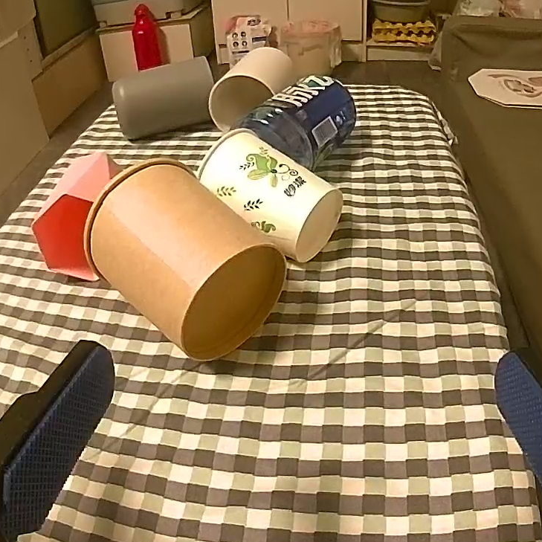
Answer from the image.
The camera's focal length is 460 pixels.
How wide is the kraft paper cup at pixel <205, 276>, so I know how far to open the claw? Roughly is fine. 3 inches, roughly.
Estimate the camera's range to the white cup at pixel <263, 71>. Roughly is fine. Close to 17 inches.
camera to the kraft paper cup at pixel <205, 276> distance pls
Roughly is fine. 8 inches from the camera.
